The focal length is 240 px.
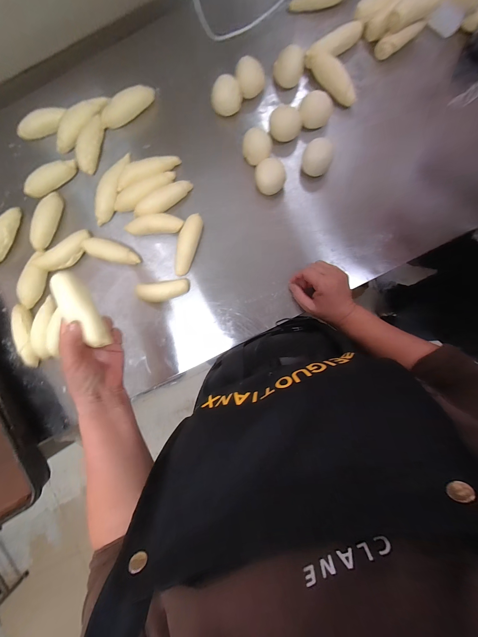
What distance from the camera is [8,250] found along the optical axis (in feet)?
1.585

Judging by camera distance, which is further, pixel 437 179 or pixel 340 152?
pixel 340 152

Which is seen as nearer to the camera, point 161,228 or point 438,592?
point 438,592

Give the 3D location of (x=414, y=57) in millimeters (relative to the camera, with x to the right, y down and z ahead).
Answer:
(341, -508, 469)

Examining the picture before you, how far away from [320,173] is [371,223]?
45.9 centimetres

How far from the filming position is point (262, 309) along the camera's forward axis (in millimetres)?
451

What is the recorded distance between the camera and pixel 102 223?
18.35 inches

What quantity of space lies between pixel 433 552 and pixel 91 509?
0.340m

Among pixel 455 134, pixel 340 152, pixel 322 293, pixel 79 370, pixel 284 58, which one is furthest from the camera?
pixel 340 152

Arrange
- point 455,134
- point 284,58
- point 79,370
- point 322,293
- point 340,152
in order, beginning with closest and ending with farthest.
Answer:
point 79,370
point 322,293
point 284,58
point 455,134
point 340,152

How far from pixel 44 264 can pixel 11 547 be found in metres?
1.873

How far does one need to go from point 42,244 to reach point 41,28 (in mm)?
464

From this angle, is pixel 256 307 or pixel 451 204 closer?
pixel 256 307

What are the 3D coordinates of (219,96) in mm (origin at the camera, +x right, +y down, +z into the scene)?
(-35, -410, 444)

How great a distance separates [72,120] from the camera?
1.482ft

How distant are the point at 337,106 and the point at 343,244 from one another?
539 millimetres

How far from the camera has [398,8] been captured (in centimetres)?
41.2

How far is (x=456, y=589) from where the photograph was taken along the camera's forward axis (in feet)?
0.379

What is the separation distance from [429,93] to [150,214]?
651 millimetres

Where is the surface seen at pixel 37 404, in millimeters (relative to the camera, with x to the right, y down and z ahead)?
(-396, 168, 473)

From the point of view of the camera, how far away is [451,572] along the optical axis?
119mm

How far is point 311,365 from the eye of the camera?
0.807 feet

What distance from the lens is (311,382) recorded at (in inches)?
8.82
